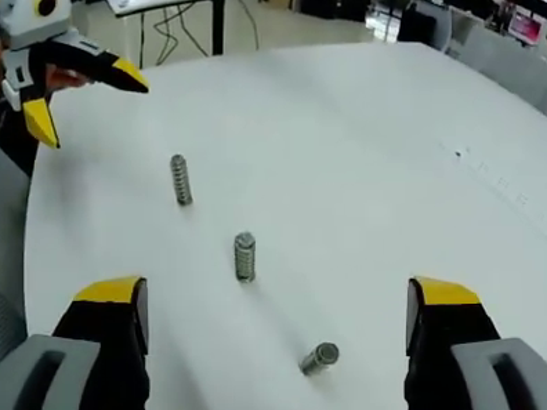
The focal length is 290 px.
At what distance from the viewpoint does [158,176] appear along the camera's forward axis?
321mm

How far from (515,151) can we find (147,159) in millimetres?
662

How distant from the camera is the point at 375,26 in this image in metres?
3.91

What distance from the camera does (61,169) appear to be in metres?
0.31

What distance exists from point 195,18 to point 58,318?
161.66 inches

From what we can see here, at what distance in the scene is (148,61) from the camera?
2.32 metres

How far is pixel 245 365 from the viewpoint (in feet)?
0.64

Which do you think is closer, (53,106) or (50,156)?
(50,156)

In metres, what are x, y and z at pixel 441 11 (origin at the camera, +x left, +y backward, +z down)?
(-2.320, -2.807, -2.470)

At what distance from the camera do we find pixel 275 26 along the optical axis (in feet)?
11.34

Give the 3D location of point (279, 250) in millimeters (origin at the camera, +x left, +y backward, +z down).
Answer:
(-6, -269, 42)

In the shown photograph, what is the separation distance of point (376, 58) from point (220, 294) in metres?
0.73

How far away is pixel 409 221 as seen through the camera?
0.995 feet

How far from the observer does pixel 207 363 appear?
0.630 ft

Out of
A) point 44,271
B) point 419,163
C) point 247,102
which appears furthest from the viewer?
point 247,102

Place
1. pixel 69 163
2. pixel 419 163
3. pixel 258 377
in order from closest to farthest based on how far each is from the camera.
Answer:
pixel 258 377 → pixel 69 163 → pixel 419 163

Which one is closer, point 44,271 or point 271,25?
point 44,271

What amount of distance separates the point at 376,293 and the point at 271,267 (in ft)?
0.32

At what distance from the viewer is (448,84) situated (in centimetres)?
63.2

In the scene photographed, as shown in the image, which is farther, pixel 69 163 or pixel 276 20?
pixel 276 20

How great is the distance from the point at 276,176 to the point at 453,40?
308.3 centimetres

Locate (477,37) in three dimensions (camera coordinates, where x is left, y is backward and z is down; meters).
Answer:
(-0.842, -0.824, -0.627)

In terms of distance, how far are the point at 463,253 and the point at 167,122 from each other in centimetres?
42.6
